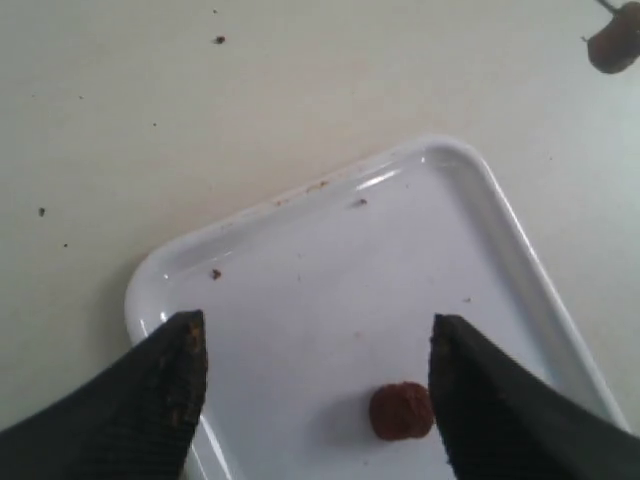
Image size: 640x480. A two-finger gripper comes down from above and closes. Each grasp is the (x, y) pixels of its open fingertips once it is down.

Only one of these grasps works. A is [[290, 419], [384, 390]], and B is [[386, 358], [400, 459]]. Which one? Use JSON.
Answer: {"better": "B", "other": "finger_hits_object"}

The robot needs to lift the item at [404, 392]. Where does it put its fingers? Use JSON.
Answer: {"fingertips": [[345, 417], [438, 400]]}

